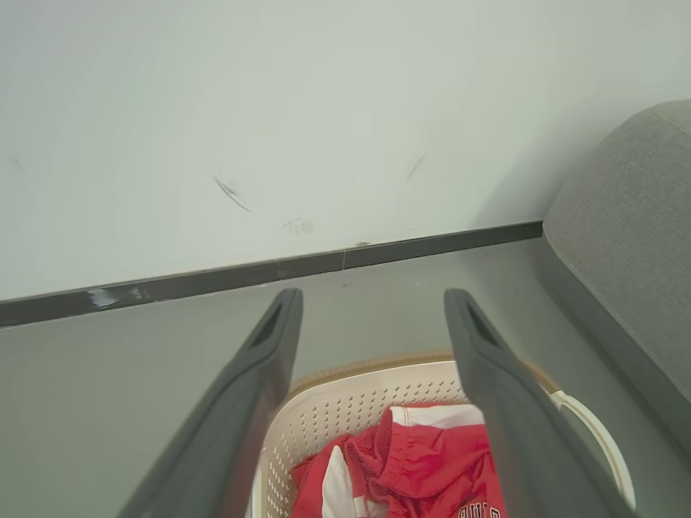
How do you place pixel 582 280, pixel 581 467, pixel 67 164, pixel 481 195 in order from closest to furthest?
pixel 581 467, pixel 67 164, pixel 582 280, pixel 481 195

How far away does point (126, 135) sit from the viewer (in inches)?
14.72

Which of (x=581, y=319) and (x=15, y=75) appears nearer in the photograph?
(x=15, y=75)

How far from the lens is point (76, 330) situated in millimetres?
489

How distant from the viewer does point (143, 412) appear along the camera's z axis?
0.42m

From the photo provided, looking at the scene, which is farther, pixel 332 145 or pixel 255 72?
pixel 332 145

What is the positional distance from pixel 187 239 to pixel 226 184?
4.03 inches

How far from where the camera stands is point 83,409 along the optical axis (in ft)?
1.38

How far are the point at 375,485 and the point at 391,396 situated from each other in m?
0.08

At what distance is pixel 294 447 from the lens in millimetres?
336

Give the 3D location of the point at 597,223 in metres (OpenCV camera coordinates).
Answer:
(0.329, -0.047, 0.432)

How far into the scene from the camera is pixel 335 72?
375 mm

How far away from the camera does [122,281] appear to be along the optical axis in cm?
51.5

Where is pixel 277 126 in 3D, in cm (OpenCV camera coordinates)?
(-7.6, -14.9, 40.4)

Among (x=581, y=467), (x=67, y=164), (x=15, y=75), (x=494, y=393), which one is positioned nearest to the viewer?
(x=581, y=467)

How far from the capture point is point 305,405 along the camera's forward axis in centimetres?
31.9

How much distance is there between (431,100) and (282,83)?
17.9cm

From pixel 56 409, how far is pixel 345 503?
341 millimetres

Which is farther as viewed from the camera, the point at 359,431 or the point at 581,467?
the point at 359,431

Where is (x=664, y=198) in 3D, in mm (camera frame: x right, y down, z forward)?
(354, -67, 354)

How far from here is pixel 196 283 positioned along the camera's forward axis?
538 mm

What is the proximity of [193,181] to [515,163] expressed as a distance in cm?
46.0

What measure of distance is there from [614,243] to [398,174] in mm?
293
